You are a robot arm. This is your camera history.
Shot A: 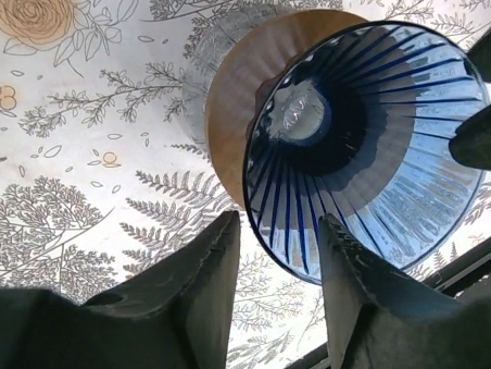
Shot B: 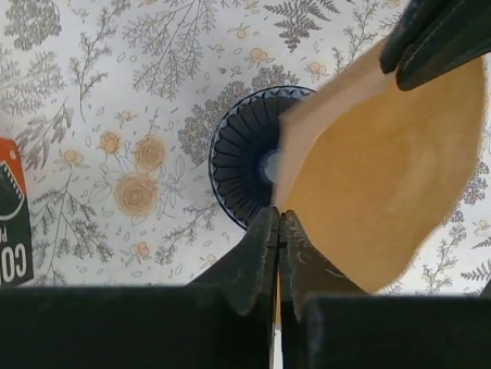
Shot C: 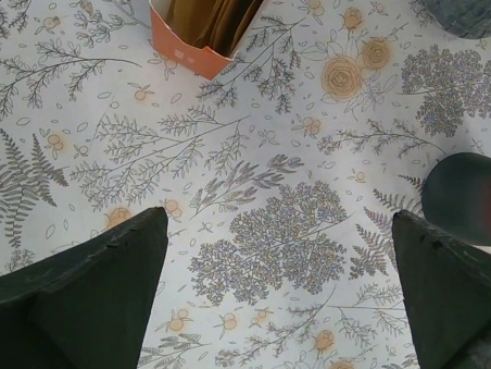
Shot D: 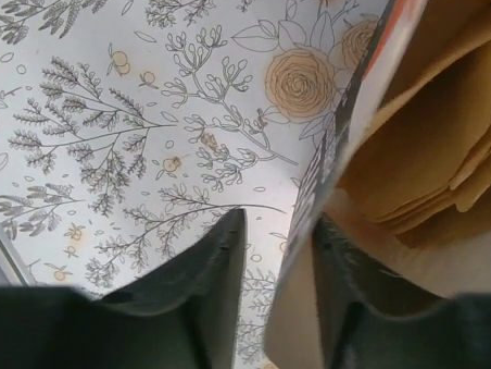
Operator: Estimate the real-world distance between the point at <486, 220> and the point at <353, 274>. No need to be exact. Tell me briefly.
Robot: I get 3 in.
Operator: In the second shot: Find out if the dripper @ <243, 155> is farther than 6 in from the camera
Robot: Yes.
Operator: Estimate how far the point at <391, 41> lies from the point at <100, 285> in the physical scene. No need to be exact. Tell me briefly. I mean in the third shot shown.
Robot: It's about 14 in.
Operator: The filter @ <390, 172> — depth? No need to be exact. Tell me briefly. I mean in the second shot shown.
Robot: I'd estimate 6 in.
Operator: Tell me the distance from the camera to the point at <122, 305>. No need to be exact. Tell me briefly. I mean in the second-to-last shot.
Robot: That's 4 in.
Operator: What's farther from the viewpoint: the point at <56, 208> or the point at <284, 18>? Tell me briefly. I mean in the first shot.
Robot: The point at <56, 208> sits farther back.
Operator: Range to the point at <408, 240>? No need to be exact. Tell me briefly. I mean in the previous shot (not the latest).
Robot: Maybe 5 in.
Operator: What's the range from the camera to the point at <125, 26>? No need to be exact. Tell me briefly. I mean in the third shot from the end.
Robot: Roughly 16 in from the viewpoint.
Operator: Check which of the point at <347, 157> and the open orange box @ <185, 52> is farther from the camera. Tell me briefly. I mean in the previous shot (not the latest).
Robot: Probably the point at <347, 157>.
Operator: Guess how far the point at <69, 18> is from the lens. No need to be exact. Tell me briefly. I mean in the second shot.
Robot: 16 in.
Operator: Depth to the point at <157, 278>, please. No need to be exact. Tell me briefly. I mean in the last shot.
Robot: I'd say 3 in.
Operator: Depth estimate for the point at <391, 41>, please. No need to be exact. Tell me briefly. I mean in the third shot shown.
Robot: Depth: 15 in.
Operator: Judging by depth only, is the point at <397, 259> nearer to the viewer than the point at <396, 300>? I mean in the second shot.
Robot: No.
